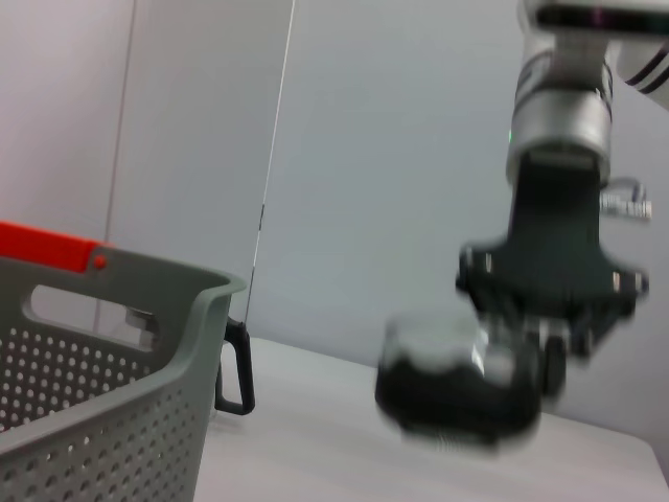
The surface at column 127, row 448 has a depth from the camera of 28.6 cm.
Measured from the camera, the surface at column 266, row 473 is 56.2 cm away.
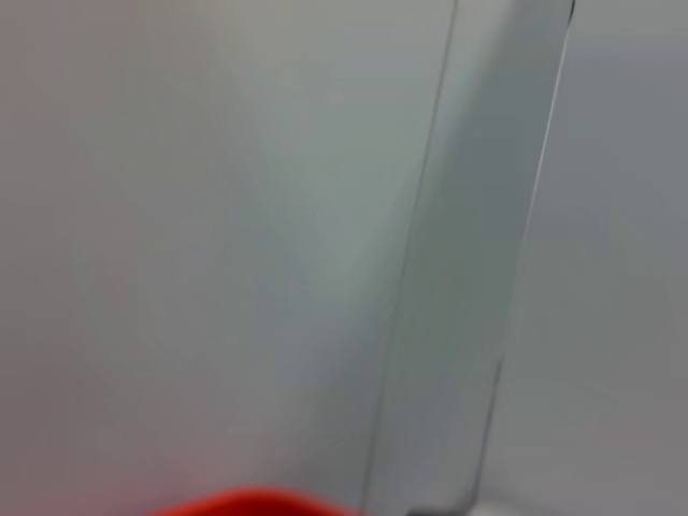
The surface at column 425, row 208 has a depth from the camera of 61.1 cm.
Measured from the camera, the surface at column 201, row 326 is 40.0 cm away.
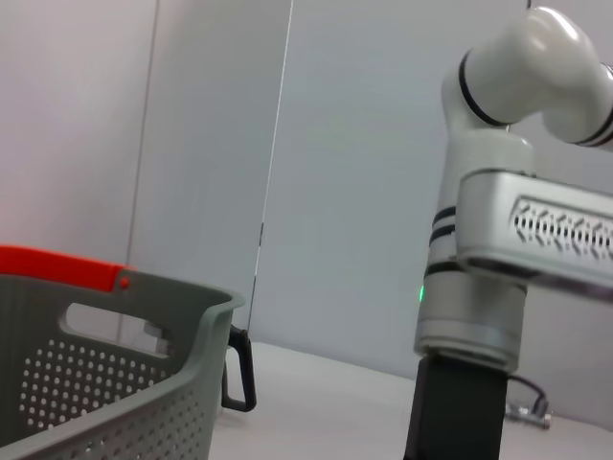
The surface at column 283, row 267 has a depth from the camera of 104.1 cm.
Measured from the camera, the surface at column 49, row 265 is 49.5 cm away.
